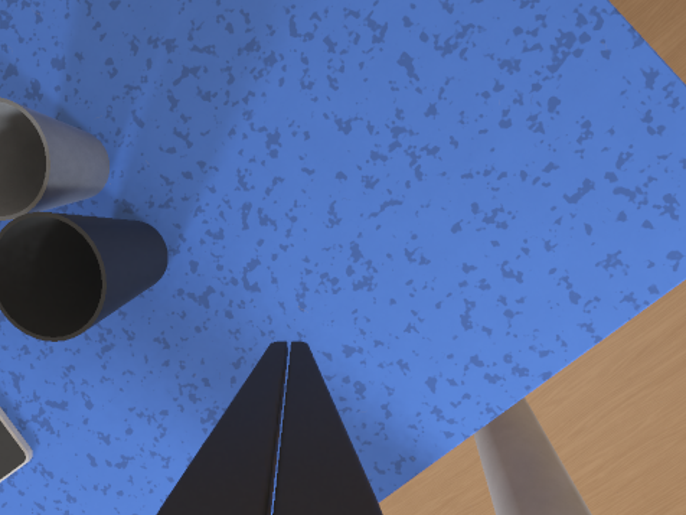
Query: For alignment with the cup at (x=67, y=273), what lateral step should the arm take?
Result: left by 19.1 cm
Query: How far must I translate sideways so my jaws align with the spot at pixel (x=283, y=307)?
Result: left by 2.2 cm
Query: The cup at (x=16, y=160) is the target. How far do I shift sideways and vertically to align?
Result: left by 23.7 cm / up by 0.5 cm
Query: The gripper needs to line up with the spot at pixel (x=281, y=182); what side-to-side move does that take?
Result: left by 2.2 cm
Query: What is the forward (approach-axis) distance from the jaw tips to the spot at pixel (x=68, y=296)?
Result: around 21.0 cm
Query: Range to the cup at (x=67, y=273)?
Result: around 38.8 cm
